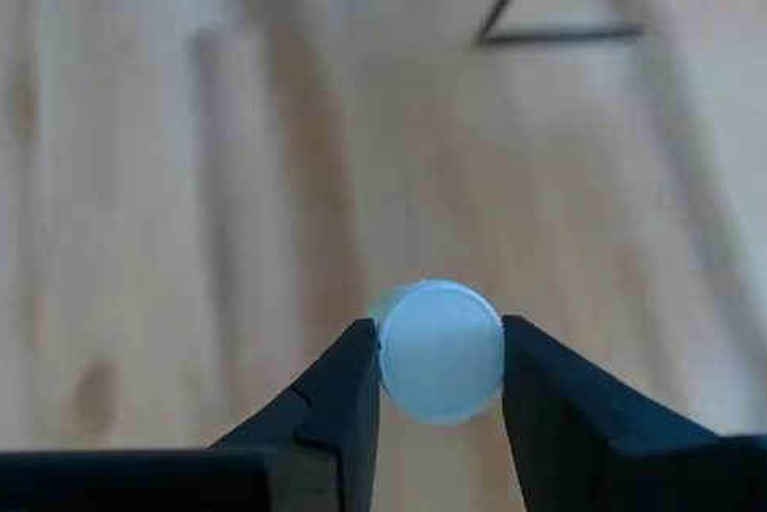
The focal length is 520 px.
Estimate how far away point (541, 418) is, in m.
0.077
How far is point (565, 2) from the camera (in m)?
0.406
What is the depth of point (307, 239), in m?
0.316
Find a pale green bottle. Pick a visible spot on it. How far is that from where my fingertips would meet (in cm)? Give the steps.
Where the fingertips would meet: pixel (441, 340), depth ≈ 10.9 cm
Pale green bottle: pixel (438, 352), depth ≈ 10.2 cm
Forward = object depth - fingertip depth = 10.2 - 10.9 = -0.7 cm
Right of the fingertips ≈ -0.1 cm
Down from the fingertips ≈ 0.1 cm
Straight-line distance = √(forward² + right² + down²) = √((-0.7)² + (-0.1)² + 0.1²) = 0.7 cm
